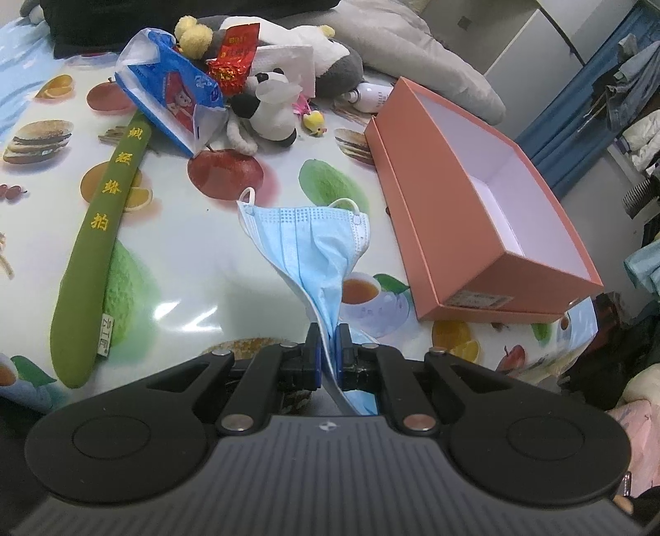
**Quick one: the surface at (189, 204) or the surface at (236, 392), which is farther out from the camera?**
The surface at (189, 204)

**how far away is the surface at (314, 69) from the camera in this shot
Answer in inches.**
About 16.3 inches

**Need to know how much deeper the surface at (420, 19) is than the surface at (220, 260). Answer in inches.**
About 36.8 inches

**Which is farther away in this picture, the surface at (394, 171) or the surface at (438, 130)?**
The surface at (394, 171)

**How distant is the surface at (220, 260) from the surface at (314, 69) (inches)?**
About 13.5 inches

**Now find how far the surface at (438, 130) is from the surface at (420, 19). Answer in inches.**
About 56.5 inches

